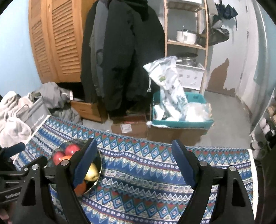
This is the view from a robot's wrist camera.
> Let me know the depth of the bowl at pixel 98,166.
32.9 cm.
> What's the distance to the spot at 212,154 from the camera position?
35.2 cm.
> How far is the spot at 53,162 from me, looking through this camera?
31.3 cm.
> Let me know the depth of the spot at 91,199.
25.8 cm.
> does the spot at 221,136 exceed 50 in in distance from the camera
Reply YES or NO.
NO.
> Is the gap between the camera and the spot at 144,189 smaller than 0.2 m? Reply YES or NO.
NO.
